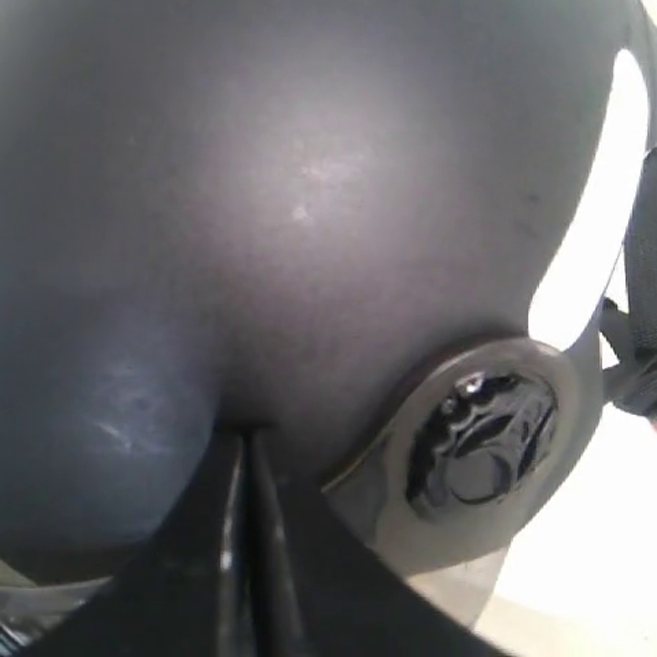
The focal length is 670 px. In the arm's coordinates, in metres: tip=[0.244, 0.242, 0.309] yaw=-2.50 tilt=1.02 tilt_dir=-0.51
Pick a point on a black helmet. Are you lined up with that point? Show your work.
Black helmet: at (232, 315)
Spot straight below the gripper: (584, 637)
Error right in the picture: about 0.010 m (as if seen from straight overhead; perspective puts the point's pixel left of the landing spot)
Error up in the picture: about 0.020 m
Picture right, in the arm's axes = (cos(yaw), sin(yaw)) = (cos(-2.50), sin(-2.50)) = (-0.801, -0.598)
Picture up, in the arm's axes = (-sin(yaw), cos(yaw)) = (0.598, -0.801)
Move = error right * picture right + error up * picture up = 0.010 * (-0.801, -0.598) + 0.020 * (0.598, -0.801) = (0.004, -0.022) m
Goal = tip + move = (0.244, 0.242) + (0.004, -0.022) = (0.248, 0.220) m
Distance to move = sqrt(0.004^2 + (-0.022)^2) = 0.022 m
Lined up (within 0.02 m)? 0.022 >= 0.02, so no
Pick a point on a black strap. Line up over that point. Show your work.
Black strap: at (652, 338)
Spot straight below the gripper: (584, 637)
Error right in the picture: about 0.069 m
Error up in the picture: about 0.062 m
Picture right, in the arm's axes = (cos(yaw), sin(yaw)) = (cos(-2.50), sin(-2.50)) = (-0.801, -0.598)
Picture up, in the arm's axes = (-sin(yaw), cos(yaw)) = (0.598, -0.801)
Move = error right * picture right + error up * picture up = 0.069 * (-0.801, -0.598) + 0.062 * (0.598, -0.801) = (-0.018, -0.091) m
Goal = tip + move = (0.244, 0.242) + (-0.018, -0.091) = (0.226, 0.151) m
Distance to move = sqrt((-0.018)^2 + (-0.091)^2) = 0.093 m
Already lined up (within 0.02 m)? 0.093 >= 0.02, so no
